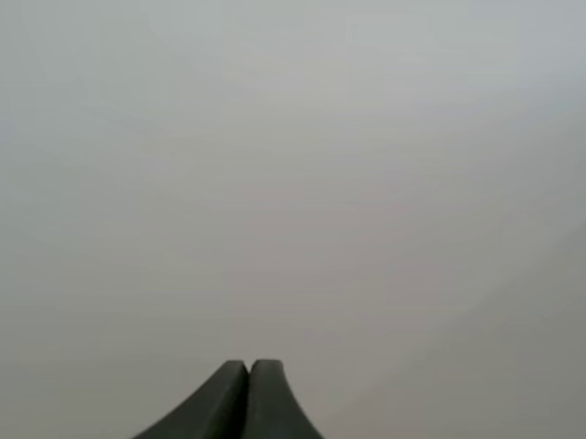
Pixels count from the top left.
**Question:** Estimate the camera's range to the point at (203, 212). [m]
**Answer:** 0.379 m.

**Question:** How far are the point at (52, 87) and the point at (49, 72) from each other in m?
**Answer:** 0.011 m.

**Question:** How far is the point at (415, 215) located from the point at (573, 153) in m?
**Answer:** 0.129 m.

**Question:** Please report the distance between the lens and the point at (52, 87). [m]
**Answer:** 0.372 m.

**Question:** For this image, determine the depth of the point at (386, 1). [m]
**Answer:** 0.362 m.

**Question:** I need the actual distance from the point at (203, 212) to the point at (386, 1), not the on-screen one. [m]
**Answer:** 0.204 m.

